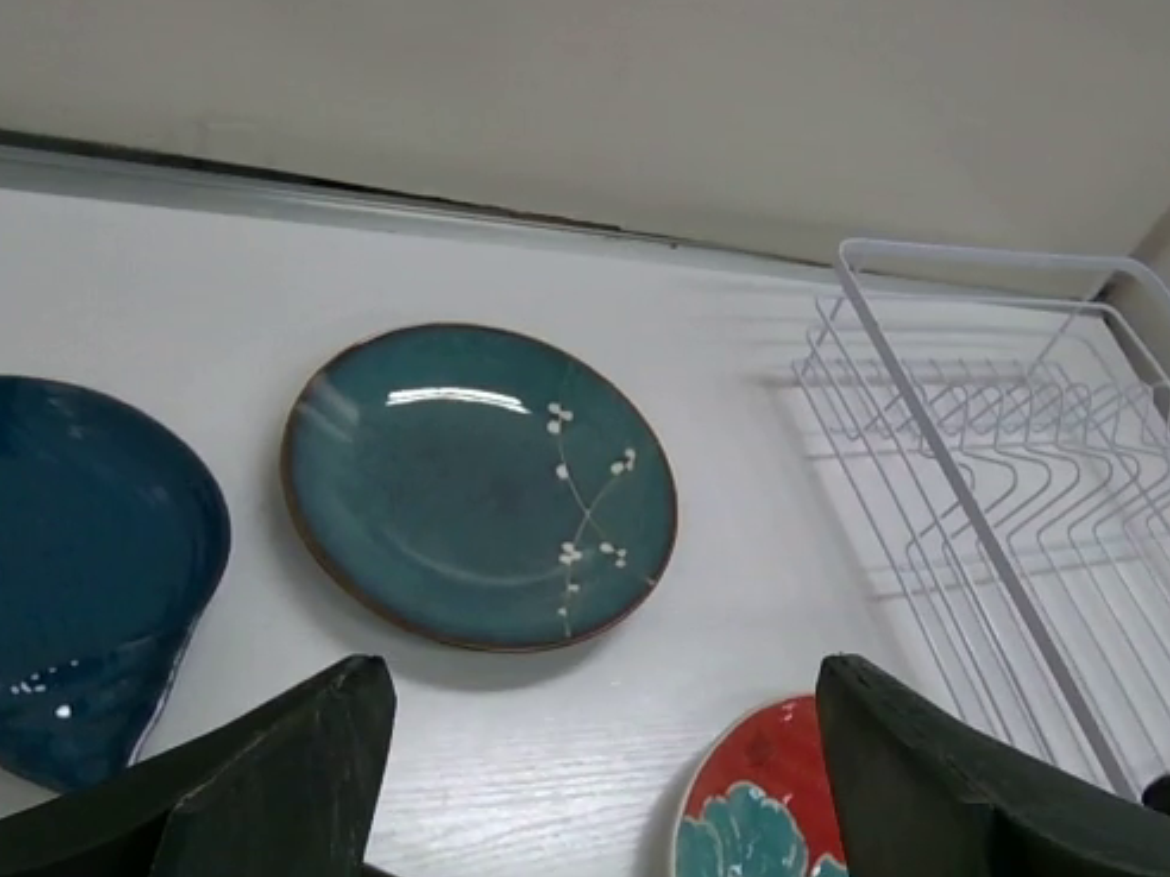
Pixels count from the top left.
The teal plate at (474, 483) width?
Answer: Approximately 21.1 cm.
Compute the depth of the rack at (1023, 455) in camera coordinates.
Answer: Approximately 72.3 cm.
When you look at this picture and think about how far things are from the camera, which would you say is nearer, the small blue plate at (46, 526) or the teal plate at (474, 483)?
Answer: The small blue plate.
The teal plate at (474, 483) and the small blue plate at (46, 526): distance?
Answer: Approximately 20.5 cm.
